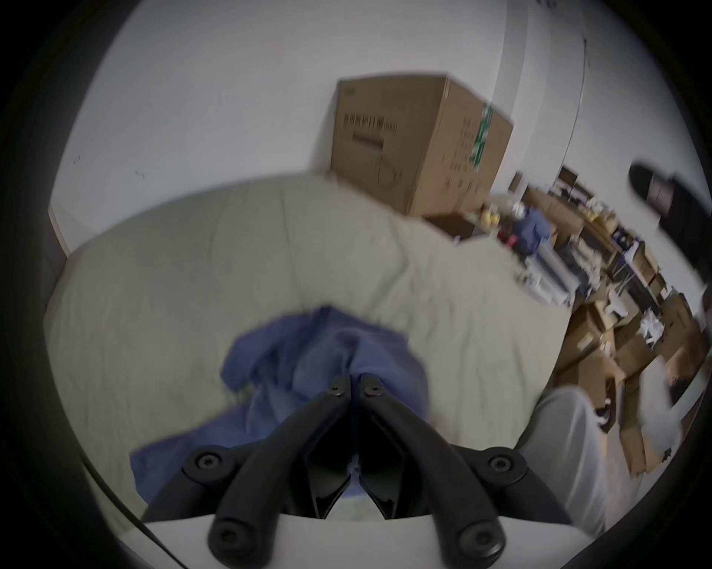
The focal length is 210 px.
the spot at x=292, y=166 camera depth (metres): 0.889
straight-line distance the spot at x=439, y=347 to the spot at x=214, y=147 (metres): 1.046
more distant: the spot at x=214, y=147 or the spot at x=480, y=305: spot at x=214, y=147
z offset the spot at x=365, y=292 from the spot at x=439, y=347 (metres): 0.065
